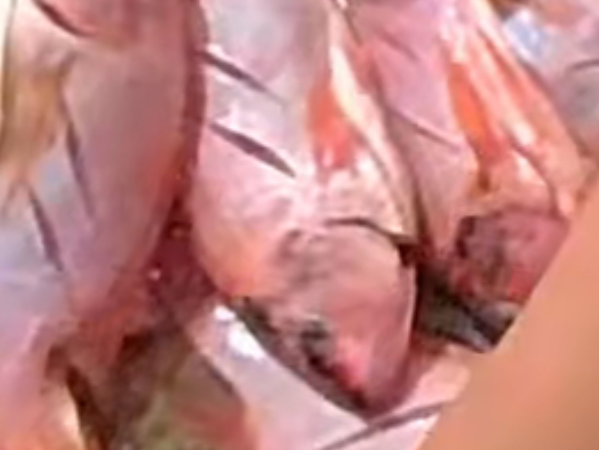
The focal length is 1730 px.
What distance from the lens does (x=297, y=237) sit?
1.901 feet

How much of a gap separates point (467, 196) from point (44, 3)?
0.499 ft

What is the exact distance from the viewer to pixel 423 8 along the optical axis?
598 mm

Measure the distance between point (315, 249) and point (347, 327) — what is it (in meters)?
0.029

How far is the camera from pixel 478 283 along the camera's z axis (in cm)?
58.7

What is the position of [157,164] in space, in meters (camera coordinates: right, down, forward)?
(-0.048, -0.021, 0.590)

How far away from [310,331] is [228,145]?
0.072 meters

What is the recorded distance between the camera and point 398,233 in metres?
0.576

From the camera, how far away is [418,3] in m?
0.598

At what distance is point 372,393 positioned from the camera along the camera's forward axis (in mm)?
569

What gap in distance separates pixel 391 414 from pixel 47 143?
144mm

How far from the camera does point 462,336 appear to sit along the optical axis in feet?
1.954

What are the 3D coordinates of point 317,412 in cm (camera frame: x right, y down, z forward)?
(0.6, 6.3, 58.5)

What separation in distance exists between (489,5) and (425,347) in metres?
0.119

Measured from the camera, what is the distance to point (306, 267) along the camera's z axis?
576 millimetres

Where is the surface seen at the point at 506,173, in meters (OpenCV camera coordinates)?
(0.069, -0.017, 0.570)

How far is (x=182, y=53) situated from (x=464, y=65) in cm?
9.5

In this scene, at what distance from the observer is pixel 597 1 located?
60.6cm
